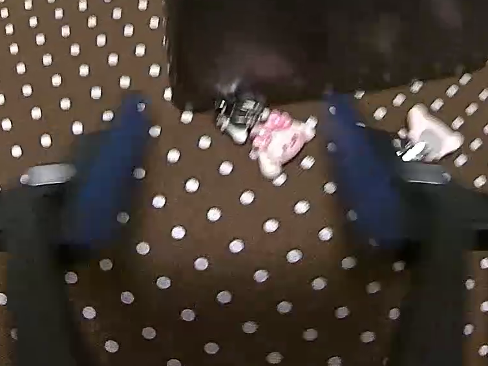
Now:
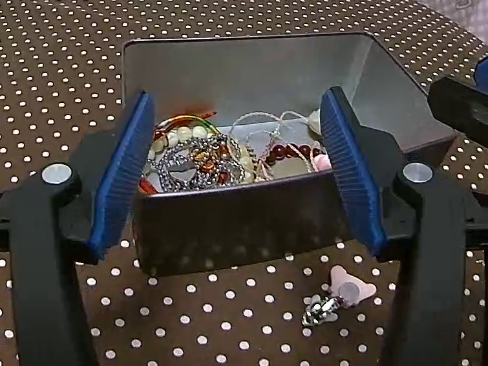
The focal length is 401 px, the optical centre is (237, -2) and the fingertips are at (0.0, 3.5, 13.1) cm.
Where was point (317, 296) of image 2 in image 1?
[396, 141]
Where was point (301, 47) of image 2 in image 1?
out of view
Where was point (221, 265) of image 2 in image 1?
[274, 99]
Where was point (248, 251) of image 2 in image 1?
[307, 85]
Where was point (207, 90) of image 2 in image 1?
out of view
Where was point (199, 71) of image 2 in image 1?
out of view
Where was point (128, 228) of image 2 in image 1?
[161, 54]
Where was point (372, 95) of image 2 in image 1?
out of view
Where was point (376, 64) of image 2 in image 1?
out of view
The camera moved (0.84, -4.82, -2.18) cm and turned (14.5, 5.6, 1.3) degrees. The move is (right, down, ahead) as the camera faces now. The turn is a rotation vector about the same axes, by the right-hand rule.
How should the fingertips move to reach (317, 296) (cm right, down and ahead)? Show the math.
Match in image 1: (396, 141)
Lens distortion: too large to triangulate
Depth by eye ≈ 13.7 cm
Right of the camera ≈ 3.5 cm
Down from the camera ≈ 13.1 cm
From the fingertips = (right, down, depth) - fingertips = (3.5, 13.1, 13.7) - (0.0, 3.5, 13.1) = (3.5, 9.6, 0.6) cm
Is that point where the fingertips would close? no
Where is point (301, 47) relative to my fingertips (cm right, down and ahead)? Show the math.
Match in image 1: out of view, so can't triangulate
Depth by eye ≈ 21.6 cm
Right of the camera = (x - centre x) × depth / focal length = (301 - 237) × 21.6 / 401 = 3.4 cm
Down from the camera = (y - centre y) × depth / focal length = (47 - (-2)) × 21.6 / 401 = 2.6 cm
From the fingertips = (right, down, depth) - fingertips = (3.4, 2.6, 21.6) - (0.0, 3.5, 13.1) = (3.4, -0.9, 8.5) cm
Is that point where the fingertips would close? no
